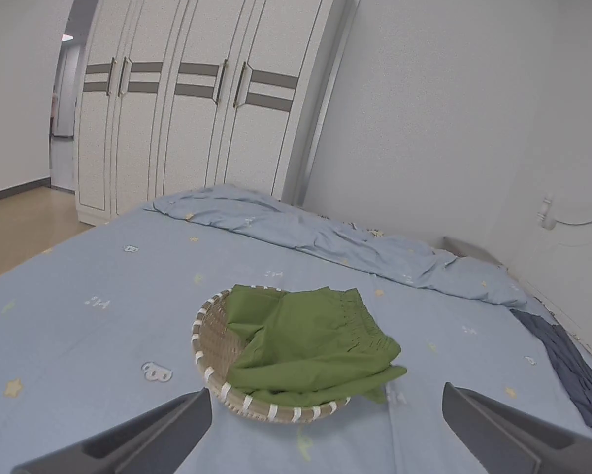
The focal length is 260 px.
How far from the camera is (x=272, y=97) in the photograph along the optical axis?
4.110ft

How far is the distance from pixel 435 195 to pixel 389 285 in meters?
1.263

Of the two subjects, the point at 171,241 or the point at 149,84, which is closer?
the point at 171,241

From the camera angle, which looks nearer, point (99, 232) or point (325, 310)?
point (325, 310)

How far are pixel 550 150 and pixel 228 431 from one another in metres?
2.159

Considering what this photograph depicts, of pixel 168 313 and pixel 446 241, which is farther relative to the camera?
pixel 446 241

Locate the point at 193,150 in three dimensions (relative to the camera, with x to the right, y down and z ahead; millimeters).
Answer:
(-585, -496, 1403)

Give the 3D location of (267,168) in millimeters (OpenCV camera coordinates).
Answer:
(-155, -371, 1376)

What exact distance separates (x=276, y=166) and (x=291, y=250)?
64.5cm

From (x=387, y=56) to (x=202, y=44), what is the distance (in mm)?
1174

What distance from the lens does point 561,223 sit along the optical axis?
0.968 meters

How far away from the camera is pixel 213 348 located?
337mm

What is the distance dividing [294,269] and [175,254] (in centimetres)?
34.8

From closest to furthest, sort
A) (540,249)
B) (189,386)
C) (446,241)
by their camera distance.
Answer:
(189,386) → (540,249) → (446,241)

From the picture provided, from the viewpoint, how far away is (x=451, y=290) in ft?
2.744

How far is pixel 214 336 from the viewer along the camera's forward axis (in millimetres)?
356

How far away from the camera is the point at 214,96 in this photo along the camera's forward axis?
1.288 m

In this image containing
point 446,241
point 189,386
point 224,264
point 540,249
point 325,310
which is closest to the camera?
point 189,386

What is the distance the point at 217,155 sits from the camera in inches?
54.88

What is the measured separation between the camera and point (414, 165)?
1.691 metres

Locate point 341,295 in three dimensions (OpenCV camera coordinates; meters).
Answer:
(0.079, 0.104, 0.440)

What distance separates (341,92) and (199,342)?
1.791 meters

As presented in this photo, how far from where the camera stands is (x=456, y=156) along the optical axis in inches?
63.53
